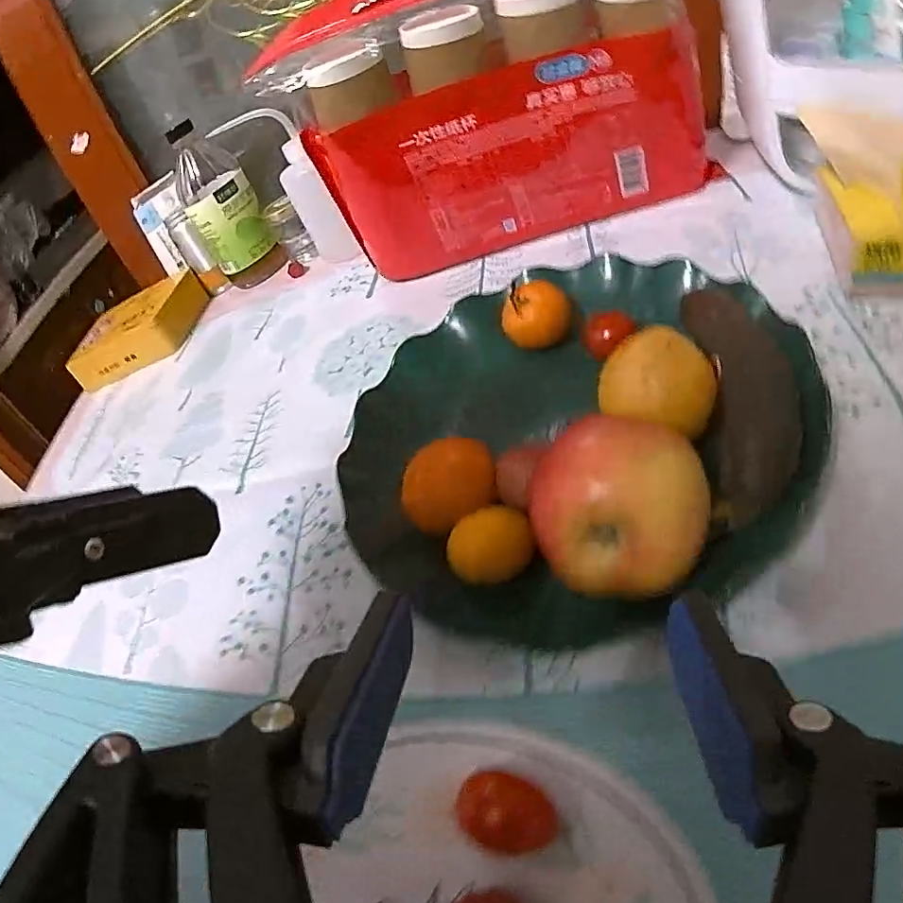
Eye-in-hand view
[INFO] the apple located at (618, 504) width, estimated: 2.5 inches.
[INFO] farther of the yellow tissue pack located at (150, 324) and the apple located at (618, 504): The yellow tissue pack.
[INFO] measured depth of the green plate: 13.2 inches.
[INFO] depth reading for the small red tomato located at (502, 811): 6.5 inches.
